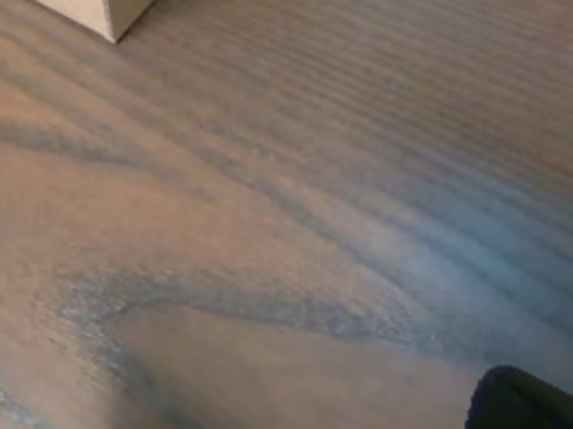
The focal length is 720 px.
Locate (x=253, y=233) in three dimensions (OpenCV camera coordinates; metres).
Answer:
(-0.010, 0.005, 0.209)

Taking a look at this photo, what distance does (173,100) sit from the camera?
0.226 meters

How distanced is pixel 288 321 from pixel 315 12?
109mm

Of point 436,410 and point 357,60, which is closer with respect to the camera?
point 436,410

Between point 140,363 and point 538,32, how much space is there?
166 millimetres

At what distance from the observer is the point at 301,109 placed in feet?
0.752

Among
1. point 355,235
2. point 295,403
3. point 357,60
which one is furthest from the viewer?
point 357,60

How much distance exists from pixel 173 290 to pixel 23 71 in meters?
0.092

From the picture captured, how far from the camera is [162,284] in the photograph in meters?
0.199

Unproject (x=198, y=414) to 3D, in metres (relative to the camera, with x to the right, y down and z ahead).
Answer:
(-0.023, 0.051, 0.185)

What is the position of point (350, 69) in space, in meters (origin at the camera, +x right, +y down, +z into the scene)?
(0.019, -0.047, 0.238)

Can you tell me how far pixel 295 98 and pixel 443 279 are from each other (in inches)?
2.74

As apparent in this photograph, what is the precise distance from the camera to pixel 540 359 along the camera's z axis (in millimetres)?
202

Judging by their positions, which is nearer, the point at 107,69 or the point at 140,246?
the point at 140,246

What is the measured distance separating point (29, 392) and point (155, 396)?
0.033 meters

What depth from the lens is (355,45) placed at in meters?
0.242

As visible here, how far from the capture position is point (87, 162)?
213 millimetres

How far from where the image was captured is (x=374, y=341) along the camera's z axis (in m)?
0.199

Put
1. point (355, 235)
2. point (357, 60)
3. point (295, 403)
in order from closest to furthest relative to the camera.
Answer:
1. point (295, 403)
2. point (355, 235)
3. point (357, 60)

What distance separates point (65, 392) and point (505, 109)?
0.155m

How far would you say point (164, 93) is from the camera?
22.7 cm

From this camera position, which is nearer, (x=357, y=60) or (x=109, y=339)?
(x=109, y=339)

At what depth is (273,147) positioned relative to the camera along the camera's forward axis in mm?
222
